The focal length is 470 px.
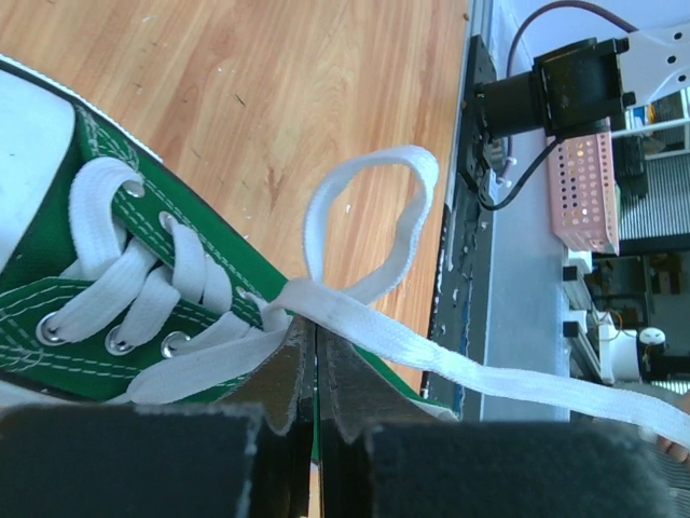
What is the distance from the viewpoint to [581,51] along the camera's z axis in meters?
0.443

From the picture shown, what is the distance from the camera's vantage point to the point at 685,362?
979 millimetres

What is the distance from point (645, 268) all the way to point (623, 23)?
4259mm

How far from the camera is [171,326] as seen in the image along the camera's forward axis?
5.34 inches

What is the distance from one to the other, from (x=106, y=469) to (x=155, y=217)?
0.121 m

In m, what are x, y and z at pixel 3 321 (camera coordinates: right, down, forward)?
(-0.080, 0.015, 0.104)

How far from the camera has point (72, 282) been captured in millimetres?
112

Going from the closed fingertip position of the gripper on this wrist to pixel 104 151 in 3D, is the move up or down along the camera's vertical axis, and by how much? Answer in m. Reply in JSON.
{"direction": "up", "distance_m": 0.050}

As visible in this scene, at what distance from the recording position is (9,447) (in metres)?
0.031

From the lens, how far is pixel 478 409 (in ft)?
1.512

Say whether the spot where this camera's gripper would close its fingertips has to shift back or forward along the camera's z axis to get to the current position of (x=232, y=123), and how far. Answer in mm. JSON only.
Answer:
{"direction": "forward", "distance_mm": 81}

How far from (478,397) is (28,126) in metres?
0.442

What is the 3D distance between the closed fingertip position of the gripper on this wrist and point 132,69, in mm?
129

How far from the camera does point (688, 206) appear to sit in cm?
406.0

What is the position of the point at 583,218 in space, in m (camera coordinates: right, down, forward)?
(0.411, -0.070, 0.824)

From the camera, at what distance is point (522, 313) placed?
63.1 cm

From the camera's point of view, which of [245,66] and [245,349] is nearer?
[245,349]

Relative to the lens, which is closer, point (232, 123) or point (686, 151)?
point (232, 123)

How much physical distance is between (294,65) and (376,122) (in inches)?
3.72

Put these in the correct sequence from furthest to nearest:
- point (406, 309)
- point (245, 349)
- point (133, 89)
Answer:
point (406, 309), point (133, 89), point (245, 349)

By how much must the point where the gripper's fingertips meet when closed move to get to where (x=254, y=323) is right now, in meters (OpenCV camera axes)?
(-0.021, 0.002, 0.005)

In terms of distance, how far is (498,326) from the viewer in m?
0.537

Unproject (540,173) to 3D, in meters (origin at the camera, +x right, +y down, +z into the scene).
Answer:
(0.334, -0.147, 0.816)

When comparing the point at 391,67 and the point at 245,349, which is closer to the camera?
the point at 245,349

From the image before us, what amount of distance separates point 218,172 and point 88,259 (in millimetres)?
109

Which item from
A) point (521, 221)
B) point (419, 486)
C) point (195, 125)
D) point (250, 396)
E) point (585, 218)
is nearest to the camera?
point (419, 486)

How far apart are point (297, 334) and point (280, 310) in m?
0.035
